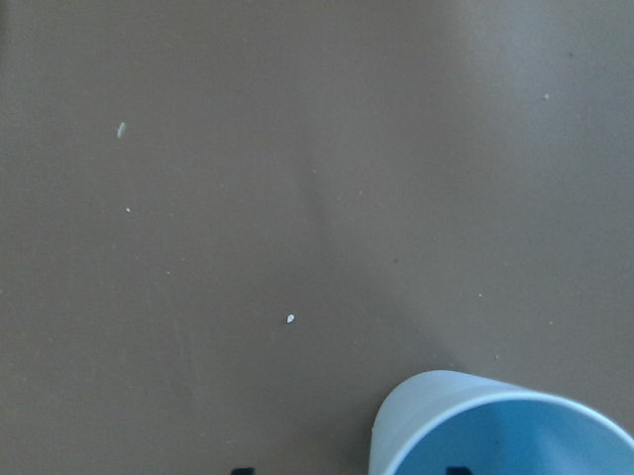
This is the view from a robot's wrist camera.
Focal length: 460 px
From the lens, pixel (258, 235) is about 20 cm away.
Pixel (241, 244) lies at roughly 20 cm from the camera.
Along the camera's viewing axis, pixel (58, 89) is 21 cm out.
The range from the camera to pixel (352, 84) is 21 cm.
